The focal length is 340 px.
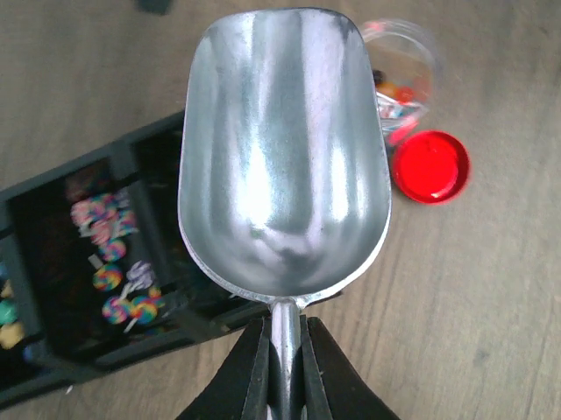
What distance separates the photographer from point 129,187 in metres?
0.263

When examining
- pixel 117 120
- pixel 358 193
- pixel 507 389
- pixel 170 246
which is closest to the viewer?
pixel 358 193

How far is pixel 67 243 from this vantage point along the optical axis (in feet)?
1.101

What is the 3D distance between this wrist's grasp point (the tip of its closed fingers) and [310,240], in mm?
28

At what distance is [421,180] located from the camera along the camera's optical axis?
0.309 m

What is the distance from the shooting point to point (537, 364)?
0.295 m

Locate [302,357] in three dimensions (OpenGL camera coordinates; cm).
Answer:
(0.4, -3.2, -7.6)

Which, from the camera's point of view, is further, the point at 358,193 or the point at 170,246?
the point at 170,246

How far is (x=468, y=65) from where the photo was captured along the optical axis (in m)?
0.308

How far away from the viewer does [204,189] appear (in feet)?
0.343

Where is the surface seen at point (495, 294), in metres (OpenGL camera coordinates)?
(0.187, -0.072, -0.301)

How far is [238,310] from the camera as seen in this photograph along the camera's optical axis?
285 millimetres

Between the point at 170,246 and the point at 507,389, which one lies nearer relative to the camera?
the point at 170,246

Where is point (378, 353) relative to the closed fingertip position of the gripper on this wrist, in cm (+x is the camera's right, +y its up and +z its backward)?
(8.6, -9.4, -21.7)

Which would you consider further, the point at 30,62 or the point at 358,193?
the point at 30,62

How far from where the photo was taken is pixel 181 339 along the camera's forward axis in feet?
0.973

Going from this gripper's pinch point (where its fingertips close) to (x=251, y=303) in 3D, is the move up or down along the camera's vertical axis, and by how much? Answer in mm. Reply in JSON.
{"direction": "down", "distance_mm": 40}

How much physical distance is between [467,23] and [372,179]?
30.0 centimetres

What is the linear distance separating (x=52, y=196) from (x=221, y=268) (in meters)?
0.284

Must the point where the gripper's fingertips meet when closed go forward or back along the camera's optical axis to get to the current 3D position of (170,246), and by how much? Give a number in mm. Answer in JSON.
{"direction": "forward", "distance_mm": 172}

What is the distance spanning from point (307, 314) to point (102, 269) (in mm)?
207

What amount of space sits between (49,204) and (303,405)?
335 millimetres

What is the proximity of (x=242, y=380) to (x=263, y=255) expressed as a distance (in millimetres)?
42

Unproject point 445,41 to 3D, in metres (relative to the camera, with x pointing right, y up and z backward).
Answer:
(0.148, 0.157, -0.310)

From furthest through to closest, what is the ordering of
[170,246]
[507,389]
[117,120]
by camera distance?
1. [117,120]
2. [507,389]
3. [170,246]

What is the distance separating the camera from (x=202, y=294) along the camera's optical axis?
288mm

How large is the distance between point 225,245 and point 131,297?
28.4cm
